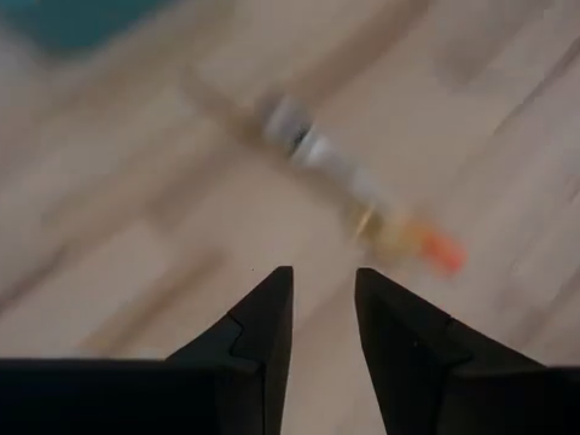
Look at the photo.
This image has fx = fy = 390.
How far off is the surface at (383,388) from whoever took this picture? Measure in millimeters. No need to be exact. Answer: 84 millimetres
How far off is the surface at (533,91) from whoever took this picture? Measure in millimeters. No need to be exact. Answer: 356 millimetres
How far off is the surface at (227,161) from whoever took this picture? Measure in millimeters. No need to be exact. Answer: 289 millimetres
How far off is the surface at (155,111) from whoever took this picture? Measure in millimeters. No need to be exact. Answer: 286 millimetres
